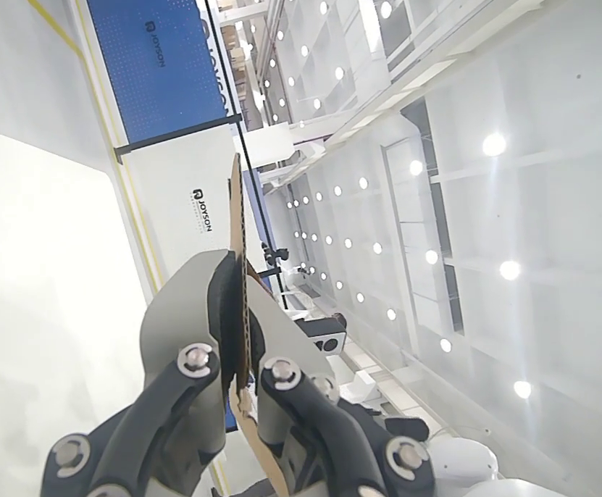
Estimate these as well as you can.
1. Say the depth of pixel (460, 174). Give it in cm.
roughly 465 cm
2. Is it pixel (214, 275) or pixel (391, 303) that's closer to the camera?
pixel (214, 275)
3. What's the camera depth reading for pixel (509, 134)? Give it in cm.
roughly 404 cm
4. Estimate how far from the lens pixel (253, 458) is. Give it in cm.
roughly 349 cm
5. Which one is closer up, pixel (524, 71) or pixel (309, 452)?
pixel (309, 452)
